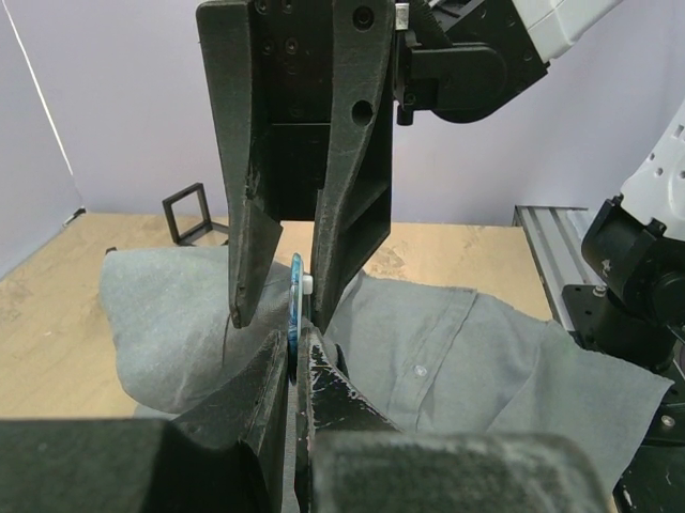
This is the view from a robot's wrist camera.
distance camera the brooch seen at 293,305 Approx. 5.6in
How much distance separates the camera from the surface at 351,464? Approx. 1.3in
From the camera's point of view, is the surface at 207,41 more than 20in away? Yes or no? No
